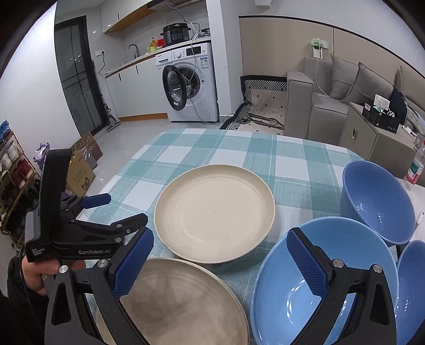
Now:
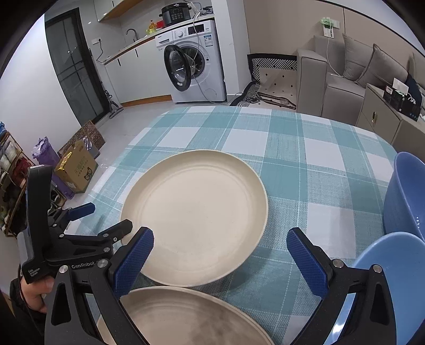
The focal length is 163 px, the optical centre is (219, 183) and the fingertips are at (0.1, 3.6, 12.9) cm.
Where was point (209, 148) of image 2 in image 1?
[199, 164]
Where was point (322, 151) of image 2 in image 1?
[290, 166]
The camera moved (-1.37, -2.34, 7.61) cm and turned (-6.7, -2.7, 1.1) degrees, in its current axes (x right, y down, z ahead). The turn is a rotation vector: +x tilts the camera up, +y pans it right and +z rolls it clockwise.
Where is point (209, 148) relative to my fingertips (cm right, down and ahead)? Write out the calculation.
Match in image 1: (199, 164)
Lens distortion: small
Corrected for the turn = (199, 164) rotated by (6.7, 2.7, -1.1) degrees = (206, 145)
Parallax in x = 206 - 209 = -3 px, too small to triangulate
Estimated depth ≈ 29.7 cm
Right of the camera ≈ -1.8 cm
Down from the camera ≈ -6.6 cm
Offset = (right, down, depth) - fingertips = (-1.8, -6.6, 29.7) - (0.1, 3.6, 12.9) = (-1.9, -10.2, 16.8) cm
Is that point where the fingertips would close? no
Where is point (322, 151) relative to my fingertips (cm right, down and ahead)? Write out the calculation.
Match in image 1: (290, 166)
Lens distortion: too large to triangulate
Estimated depth ≈ 25.3 cm
Right of the camera ≈ 18.8 cm
Down from the camera ≈ -5.9 cm
Offset = (right, down, depth) - fingertips = (18.8, -5.9, 25.3) - (0.1, 3.6, 12.9) = (18.7, -9.5, 12.4) cm
Is that point where the fingertips would close? no
